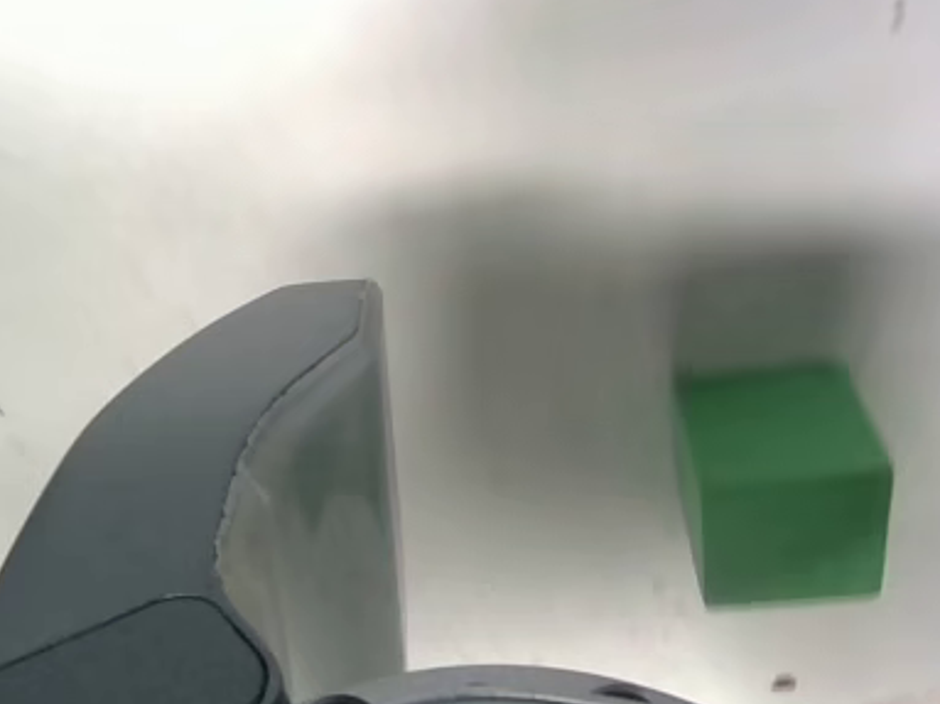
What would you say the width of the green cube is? Close to 0.042 m.
